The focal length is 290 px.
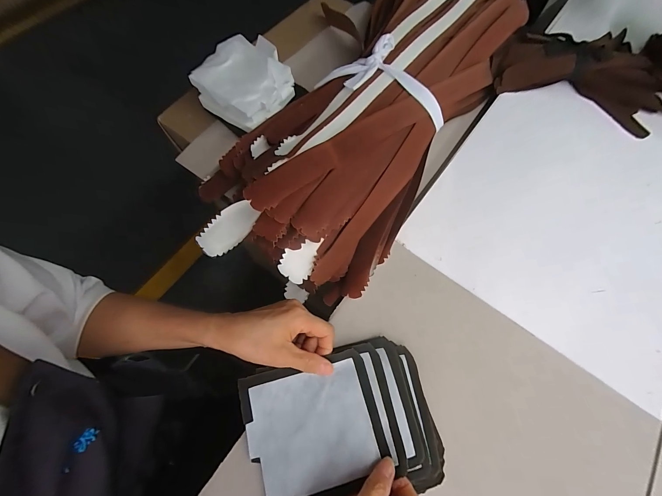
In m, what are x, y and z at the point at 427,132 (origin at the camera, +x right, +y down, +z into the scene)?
(0.134, -0.160, 0.399)

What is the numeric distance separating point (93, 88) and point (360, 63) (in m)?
1.878

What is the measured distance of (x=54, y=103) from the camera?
5.147 feet

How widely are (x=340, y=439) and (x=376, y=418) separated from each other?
0.042 m

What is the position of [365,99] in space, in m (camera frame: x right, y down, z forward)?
(0.047, -0.200, 0.387)

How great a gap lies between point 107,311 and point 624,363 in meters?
0.604

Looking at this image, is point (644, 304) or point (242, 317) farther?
point (644, 304)

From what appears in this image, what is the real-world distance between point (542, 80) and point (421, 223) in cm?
34.6

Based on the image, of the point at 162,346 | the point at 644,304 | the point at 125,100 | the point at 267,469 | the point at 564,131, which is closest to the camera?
the point at 267,469

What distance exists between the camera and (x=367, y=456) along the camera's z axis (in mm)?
285

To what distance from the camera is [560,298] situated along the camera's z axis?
372 mm

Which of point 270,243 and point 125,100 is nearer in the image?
point 270,243

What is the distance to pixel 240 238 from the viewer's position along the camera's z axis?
337 mm

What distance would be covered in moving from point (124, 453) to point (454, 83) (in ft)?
2.036

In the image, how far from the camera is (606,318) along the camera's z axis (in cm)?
36.5

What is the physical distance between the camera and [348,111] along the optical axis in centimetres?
37.9

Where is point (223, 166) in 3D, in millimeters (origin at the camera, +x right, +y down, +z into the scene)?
(-160, -122, 430)

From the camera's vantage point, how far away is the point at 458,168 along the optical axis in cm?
42.2

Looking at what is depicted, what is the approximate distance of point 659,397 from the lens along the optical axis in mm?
330

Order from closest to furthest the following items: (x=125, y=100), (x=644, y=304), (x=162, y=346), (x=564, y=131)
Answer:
(x=162, y=346)
(x=644, y=304)
(x=564, y=131)
(x=125, y=100)

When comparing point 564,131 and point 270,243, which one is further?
point 564,131

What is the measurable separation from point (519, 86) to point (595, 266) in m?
0.313

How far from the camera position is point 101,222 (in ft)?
4.328
